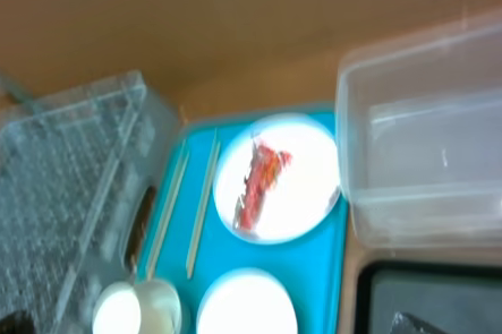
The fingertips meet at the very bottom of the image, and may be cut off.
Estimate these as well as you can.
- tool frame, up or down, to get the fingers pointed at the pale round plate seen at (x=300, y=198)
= down
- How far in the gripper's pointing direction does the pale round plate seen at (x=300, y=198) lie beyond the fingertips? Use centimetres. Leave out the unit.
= 37.5
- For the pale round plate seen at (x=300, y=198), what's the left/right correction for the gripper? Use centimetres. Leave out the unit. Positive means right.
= +11.7
